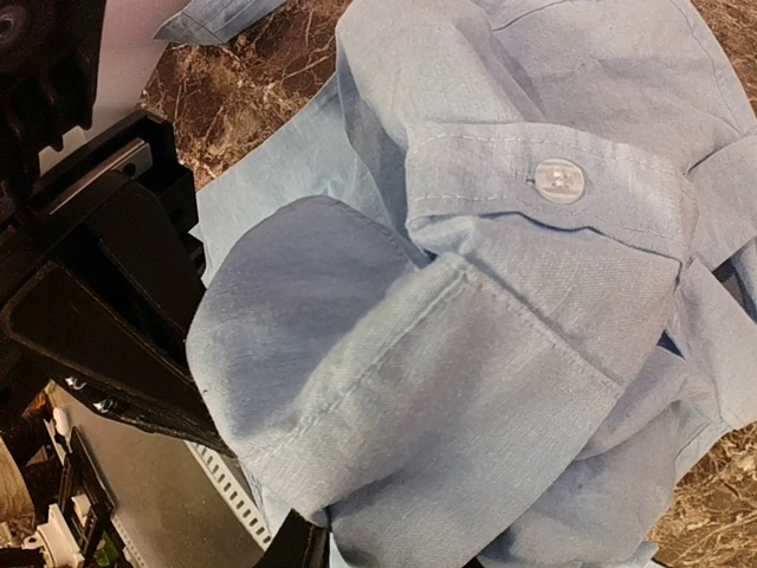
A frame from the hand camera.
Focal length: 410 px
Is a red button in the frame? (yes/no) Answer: no
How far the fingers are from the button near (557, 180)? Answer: The fingertips are 8.6 centimeters from the button near (557, 180).
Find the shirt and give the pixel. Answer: (473, 355)
